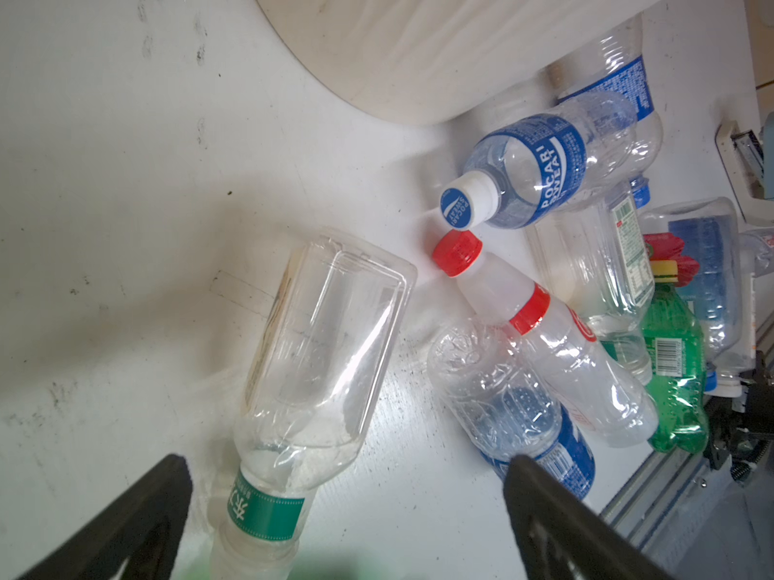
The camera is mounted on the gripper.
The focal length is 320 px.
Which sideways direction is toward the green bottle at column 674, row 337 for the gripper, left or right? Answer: right
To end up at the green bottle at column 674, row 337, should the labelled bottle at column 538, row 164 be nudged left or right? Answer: right
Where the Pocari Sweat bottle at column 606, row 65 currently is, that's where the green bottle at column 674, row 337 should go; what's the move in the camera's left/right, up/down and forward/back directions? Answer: 0.082 meters left; 0.200 meters up; 0.030 meters back
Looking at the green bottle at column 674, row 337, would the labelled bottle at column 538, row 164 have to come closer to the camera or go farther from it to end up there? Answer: farther
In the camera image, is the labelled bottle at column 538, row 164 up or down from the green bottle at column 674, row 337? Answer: up
